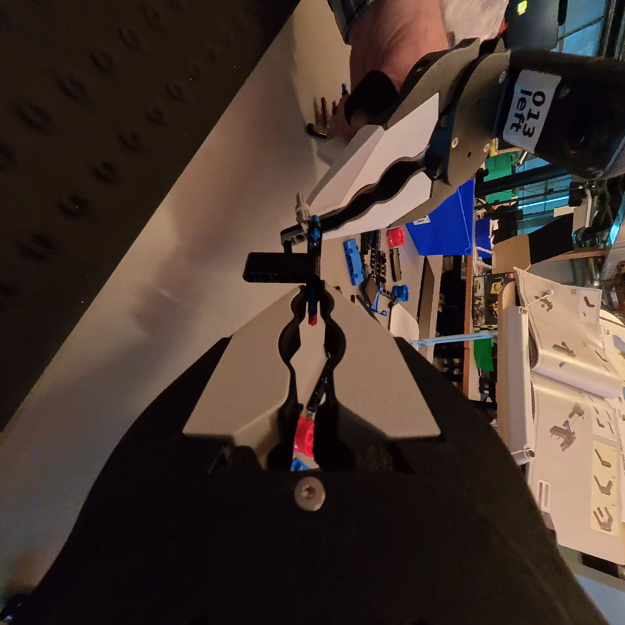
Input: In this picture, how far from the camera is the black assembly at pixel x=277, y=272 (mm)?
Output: ~132 mm.
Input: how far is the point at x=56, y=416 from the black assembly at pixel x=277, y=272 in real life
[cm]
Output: ~11.7 cm.
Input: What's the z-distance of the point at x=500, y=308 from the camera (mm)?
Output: ~406 mm.
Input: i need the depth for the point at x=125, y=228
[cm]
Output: ~12.6 cm.
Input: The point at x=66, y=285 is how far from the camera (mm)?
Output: ~107 mm.
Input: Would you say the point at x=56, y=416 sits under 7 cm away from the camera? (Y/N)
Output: N.
